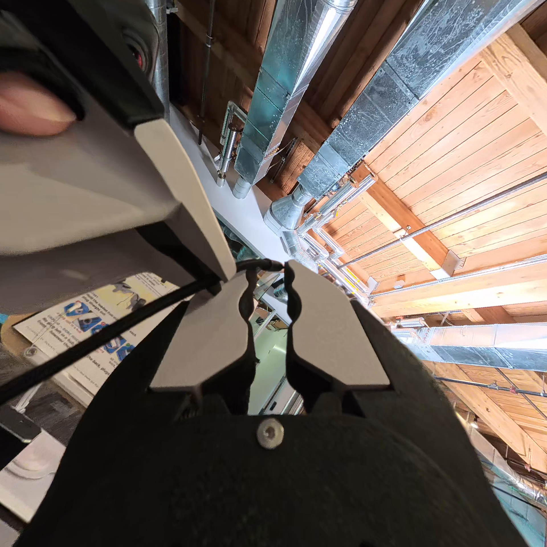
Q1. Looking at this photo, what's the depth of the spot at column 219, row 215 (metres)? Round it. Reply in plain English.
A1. Somewhere near 3.1 m.

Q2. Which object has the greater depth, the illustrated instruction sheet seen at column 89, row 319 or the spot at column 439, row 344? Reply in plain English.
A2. The spot at column 439, row 344 lies farther out.

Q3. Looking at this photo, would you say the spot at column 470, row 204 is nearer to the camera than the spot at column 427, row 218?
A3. Yes.

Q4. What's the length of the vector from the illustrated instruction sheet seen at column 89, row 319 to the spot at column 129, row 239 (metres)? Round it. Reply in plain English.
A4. About 0.4 m, straight-line.

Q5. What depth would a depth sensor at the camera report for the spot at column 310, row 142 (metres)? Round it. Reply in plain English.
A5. Close to 2.3 m.

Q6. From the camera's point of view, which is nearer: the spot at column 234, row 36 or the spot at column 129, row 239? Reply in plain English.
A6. I'd say the spot at column 129, row 239.

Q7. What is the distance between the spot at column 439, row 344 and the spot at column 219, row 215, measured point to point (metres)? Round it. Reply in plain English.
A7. 3.0 m

